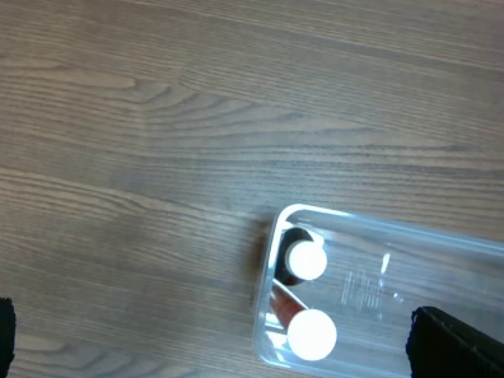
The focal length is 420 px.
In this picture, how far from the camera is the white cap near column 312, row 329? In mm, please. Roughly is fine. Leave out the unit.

287

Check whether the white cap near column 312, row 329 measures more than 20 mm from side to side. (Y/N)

Y

